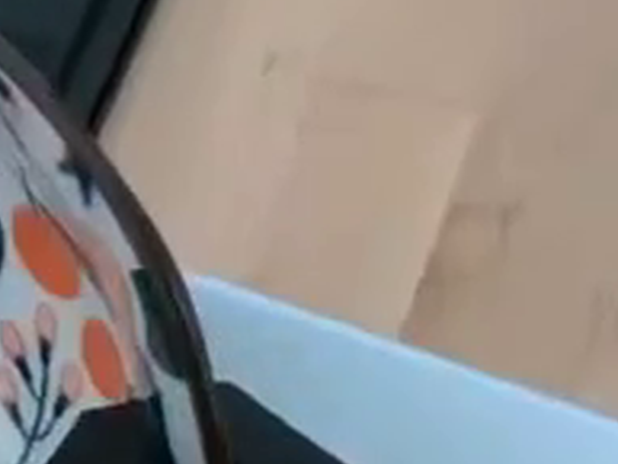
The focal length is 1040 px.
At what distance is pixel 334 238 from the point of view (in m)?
0.318

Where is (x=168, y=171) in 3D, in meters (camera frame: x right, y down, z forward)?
(-0.046, -0.019, 0.331)

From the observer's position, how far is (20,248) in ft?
0.400

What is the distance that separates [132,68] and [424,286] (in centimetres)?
11.9

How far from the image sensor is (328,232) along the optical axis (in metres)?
0.319

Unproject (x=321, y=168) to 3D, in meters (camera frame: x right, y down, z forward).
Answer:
(0.002, -0.019, 0.325)

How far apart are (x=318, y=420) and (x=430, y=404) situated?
0.66 inches

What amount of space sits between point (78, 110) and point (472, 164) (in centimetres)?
12.1

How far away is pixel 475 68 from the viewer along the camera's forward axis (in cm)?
32.9

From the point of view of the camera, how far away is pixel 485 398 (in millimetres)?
165

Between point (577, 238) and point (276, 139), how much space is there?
0.090 meters

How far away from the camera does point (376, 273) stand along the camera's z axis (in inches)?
12.32

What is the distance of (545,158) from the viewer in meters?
0.318

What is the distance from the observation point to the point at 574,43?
32.7 cm

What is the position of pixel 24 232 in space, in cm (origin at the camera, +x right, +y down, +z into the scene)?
(-3.4, 0.0, 12.0)

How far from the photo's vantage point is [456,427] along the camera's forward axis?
0.164 m
